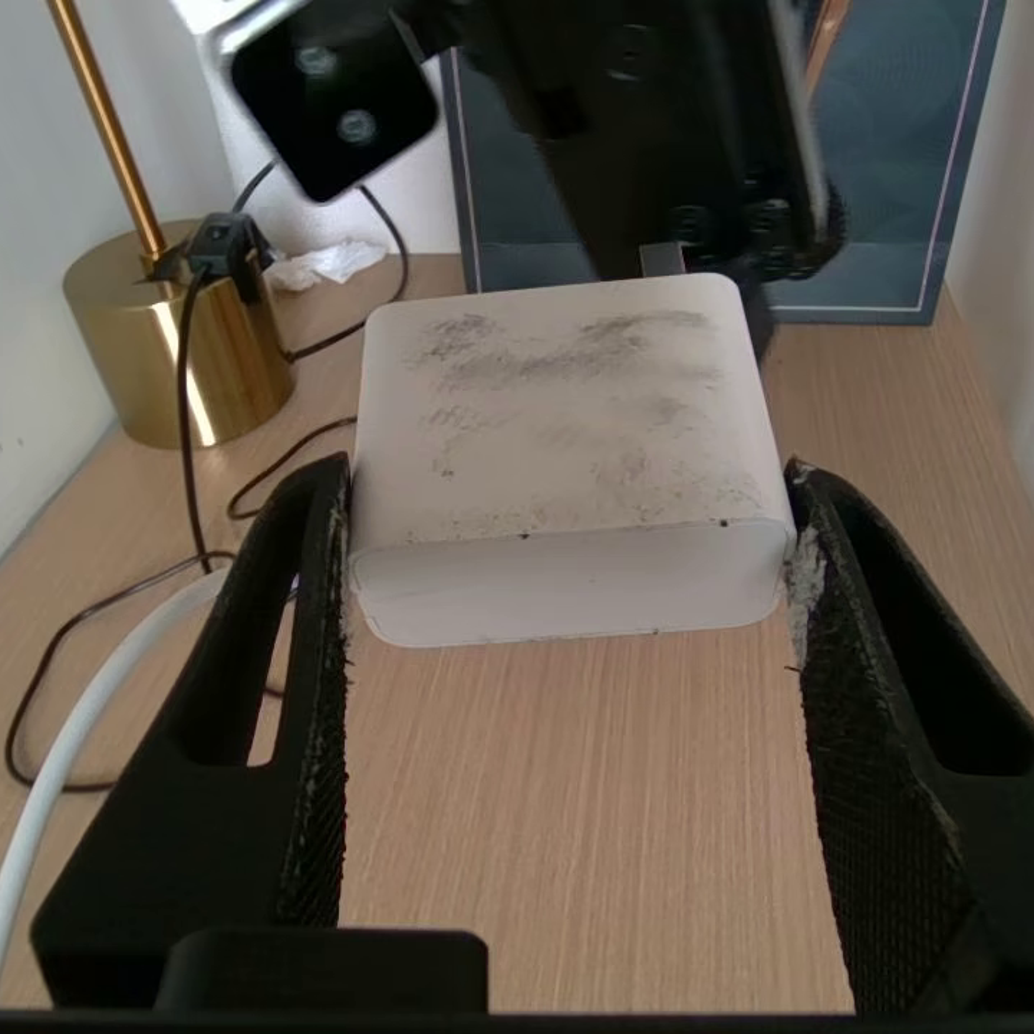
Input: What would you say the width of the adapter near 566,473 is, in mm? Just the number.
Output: 56
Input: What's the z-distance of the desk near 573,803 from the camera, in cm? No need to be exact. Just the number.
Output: 39
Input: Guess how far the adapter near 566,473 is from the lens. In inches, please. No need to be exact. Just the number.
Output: 5
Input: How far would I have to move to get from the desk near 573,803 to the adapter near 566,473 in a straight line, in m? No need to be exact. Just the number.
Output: 0.30
